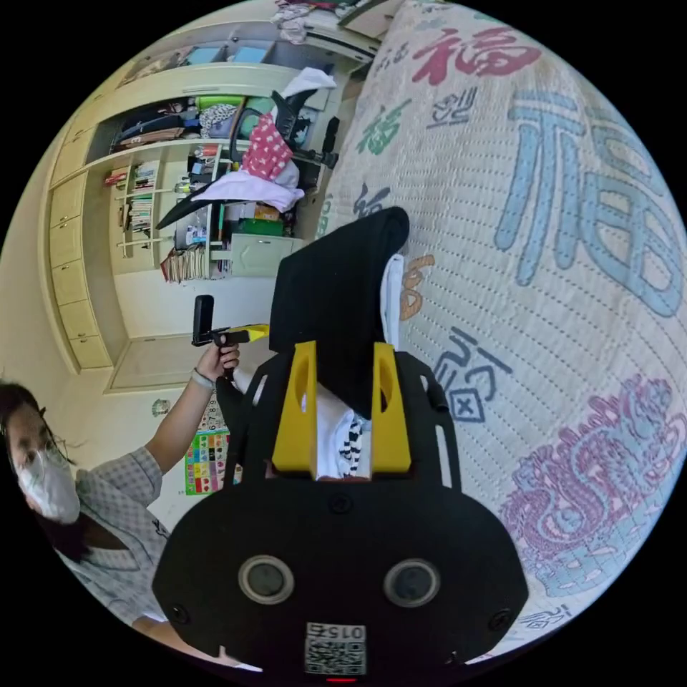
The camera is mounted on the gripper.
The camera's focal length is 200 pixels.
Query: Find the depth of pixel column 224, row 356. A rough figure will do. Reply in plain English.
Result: Looking through the camera, pixel column 224, row 356 is about 384 millimeters away.
